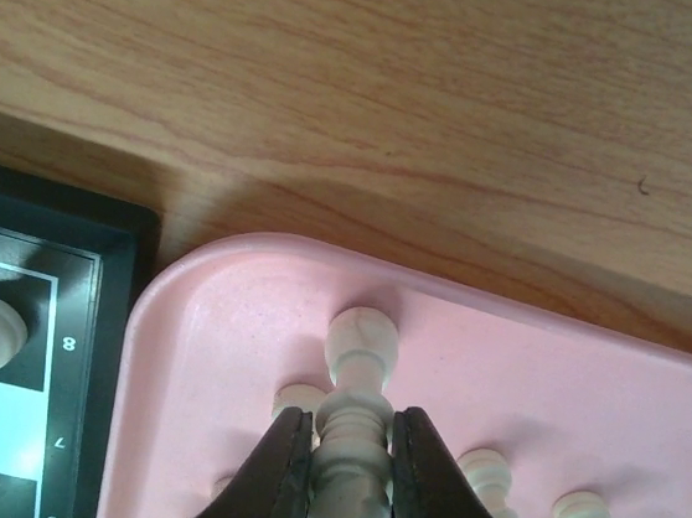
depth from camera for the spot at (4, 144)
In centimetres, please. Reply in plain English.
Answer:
Relative to the camera, the spot at (4, 144) sits at a depth of 10.5 centimeters.
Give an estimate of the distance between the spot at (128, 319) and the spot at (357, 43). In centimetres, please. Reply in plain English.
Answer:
In the real scene, the spot at (128, 319) and the spot at (357, 43) are separated by 7.7 centimeters, point to point.
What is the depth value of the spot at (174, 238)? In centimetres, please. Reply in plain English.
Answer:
The z-distance from the camera to the spot at (174, 238) is 11.4 centimeters.
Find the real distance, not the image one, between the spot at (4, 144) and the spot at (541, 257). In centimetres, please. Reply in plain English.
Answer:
Between the spot at (4, 144) and the spot at (541, 257), the distance is 12.4 centimeters.
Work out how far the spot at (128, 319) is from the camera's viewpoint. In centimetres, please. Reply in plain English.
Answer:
From where the picture was taken, the spot at (128, 319) is about 10.8 centimeters away.
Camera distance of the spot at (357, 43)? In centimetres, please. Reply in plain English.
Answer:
The spot at (357, 43) has a depth from the camera of 9.6 centimeters.
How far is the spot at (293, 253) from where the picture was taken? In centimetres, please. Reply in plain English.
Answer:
Judging by eye, the spot at (293, 253) is 10.3 centimeters from the camera.
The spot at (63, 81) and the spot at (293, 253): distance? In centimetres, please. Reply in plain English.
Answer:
Taking depth into account, the spot at (63, 81) and the spot at (293, 253) are 5.9 centimeters apart.
